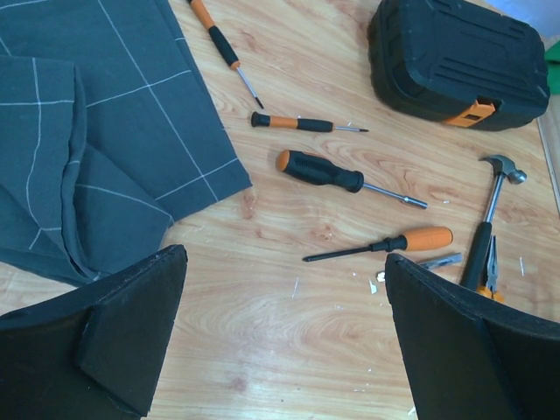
Input: Putting the orange-handled screwdriver located at column 226, row 52 into the spot the pliers located at column 486, row 284 currently occupies means moving it which way in the image, left or right?
Output: right
Input: If the orange-handled screwdriver located at column 226, row 52 were slid straight toward the pliers located at column 486, row 284, would it move right or left across the image?
Output: right
Input: Relative to the dark grey cloth located at column 117, row 149, is the camera's pointing error a leftward one?
Output: no
Input: Scanning this photo from top to bottom, which do you reach first, the orange-handled screwdriver located at column 226, row 52 or the pliers located at column 486, row 284?
Output: the orange-handled screwdriver
